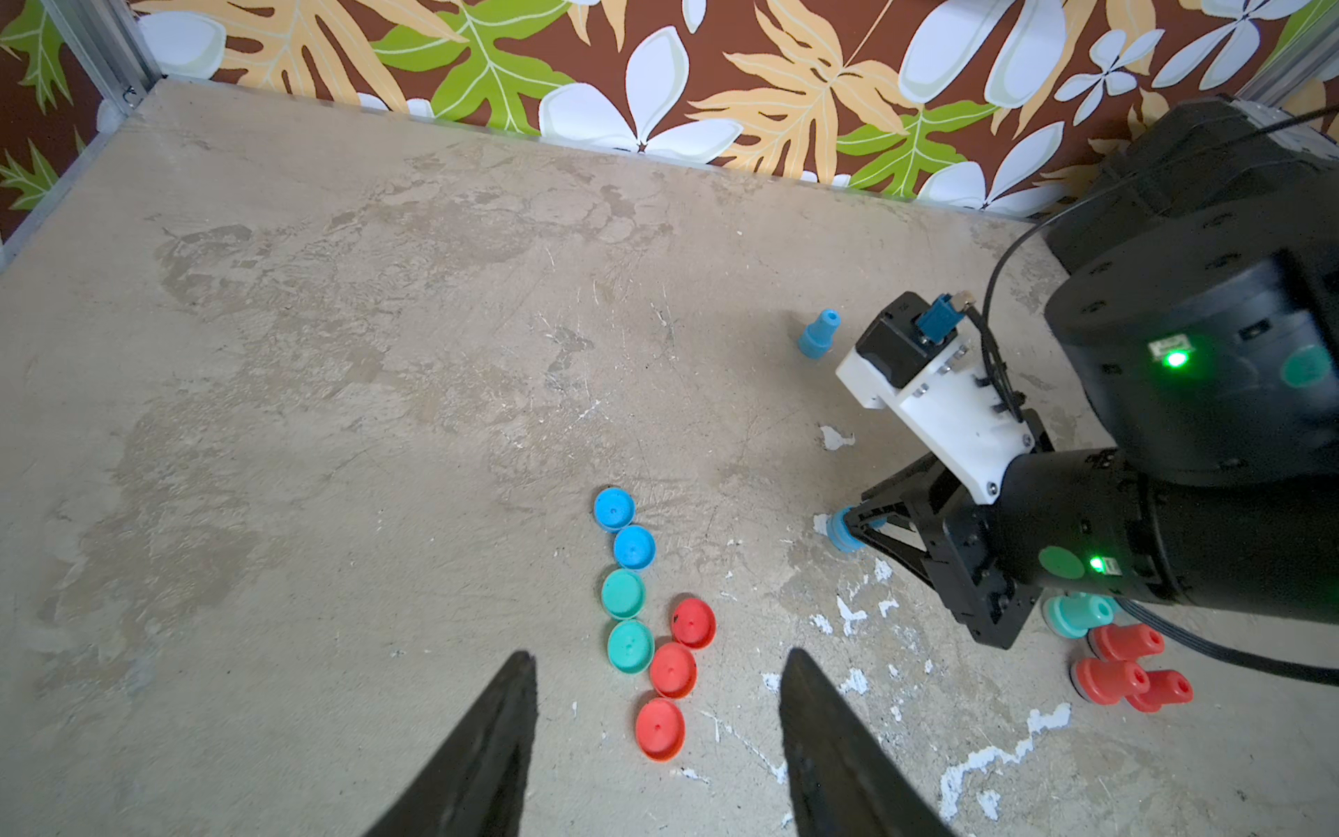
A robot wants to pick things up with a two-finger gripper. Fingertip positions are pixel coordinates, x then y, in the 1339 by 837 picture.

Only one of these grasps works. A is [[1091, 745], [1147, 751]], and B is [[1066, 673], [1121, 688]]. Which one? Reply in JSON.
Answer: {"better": "B", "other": "misses"}

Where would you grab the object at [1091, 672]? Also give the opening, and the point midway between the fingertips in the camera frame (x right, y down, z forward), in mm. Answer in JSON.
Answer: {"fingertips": [[1082, 647], [1112, 717]], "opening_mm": 39, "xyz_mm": [292, 170, 315]}

